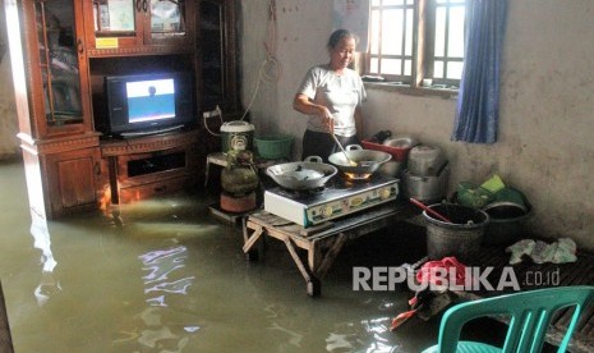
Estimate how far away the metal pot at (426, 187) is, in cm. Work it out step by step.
Edge pixels: (402, 181), (448, 181)
Real span ≈ 34.7 cm
Span in the image = 448 - 402 = 46 px
Focal length ≈ 550 px
Depth = focal length × real span / span in the image = 550 × 34.7 / 46 = 414.9 cm
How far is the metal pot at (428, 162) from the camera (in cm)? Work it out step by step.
Edge pixels: (407, 160), (444, 160)
Real span ≈ 28.4 cm
Span in the image = 444 - 407 = 37 px
Depth = focal length × real span / span in the image = 550 × 28.4 / 37 = 422.2 cm
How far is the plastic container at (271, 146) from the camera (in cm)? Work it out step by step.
Edge pixels: (254, 144), (293, 144)
Real span ≈ 38.8 cm
Span in the image = 293 - 254 = 39 px
Depth = focal length × real span / span in the image = 550 × 38.8 / 39 = 547.2 cm
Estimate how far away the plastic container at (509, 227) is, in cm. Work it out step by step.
Edge pixels: (485, 212), (530, 212)
Real span ≈ 29.5 cm
Span in the image = 530 - 485 = 45 px
Depth = focal length × real span / span in the image = 550 × 29.5 / 45 = 360.6 cm
